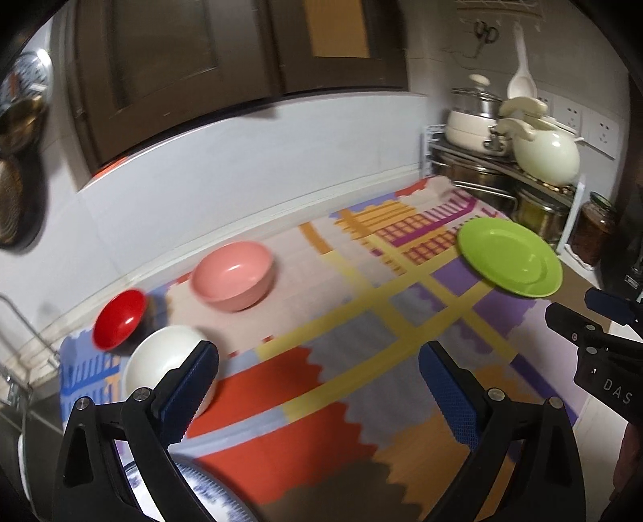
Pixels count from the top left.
how far away is point (121,231) from point (316,254)
[mm] Number only.
336
how far away is point (416,322) from point (459,359)
[mm] Number only.
72
how far away is point (280,92) from point (208,90)
[mm] Number only.
157
